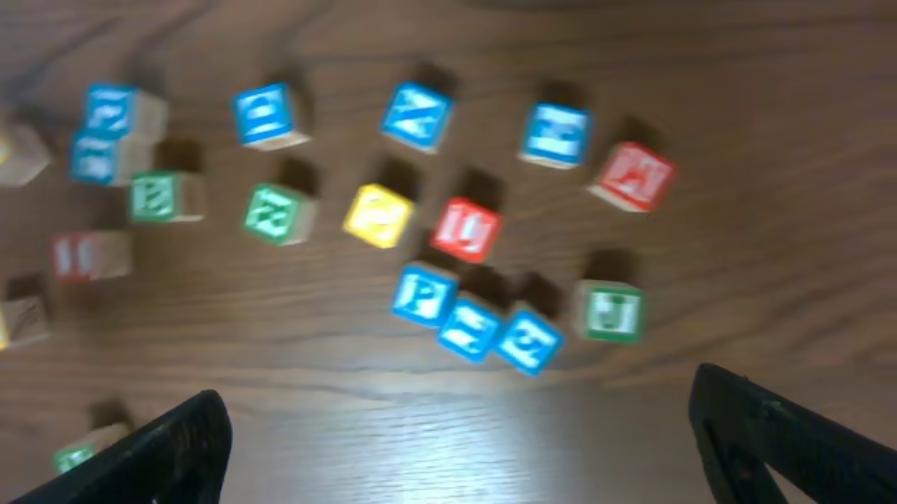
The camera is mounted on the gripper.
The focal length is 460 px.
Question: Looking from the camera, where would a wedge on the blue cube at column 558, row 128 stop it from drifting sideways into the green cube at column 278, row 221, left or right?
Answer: left

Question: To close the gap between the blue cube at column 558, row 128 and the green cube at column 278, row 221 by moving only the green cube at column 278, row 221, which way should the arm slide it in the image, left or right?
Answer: right

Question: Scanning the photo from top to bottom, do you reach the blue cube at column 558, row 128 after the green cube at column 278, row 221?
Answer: no

